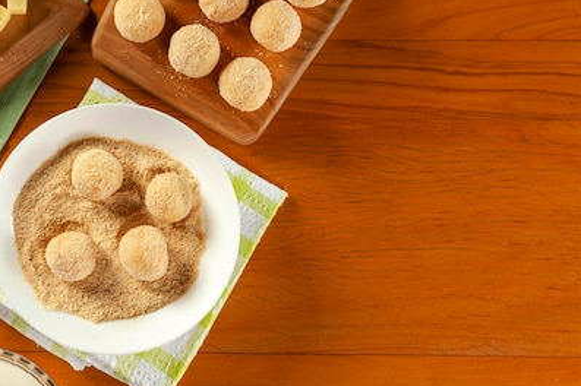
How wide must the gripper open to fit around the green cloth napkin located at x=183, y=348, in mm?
~238 mm

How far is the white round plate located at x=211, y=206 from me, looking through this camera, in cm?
~106 cm

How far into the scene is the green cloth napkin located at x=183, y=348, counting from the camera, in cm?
~108 cm

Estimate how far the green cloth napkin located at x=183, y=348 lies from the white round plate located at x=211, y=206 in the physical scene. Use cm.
~13 cm

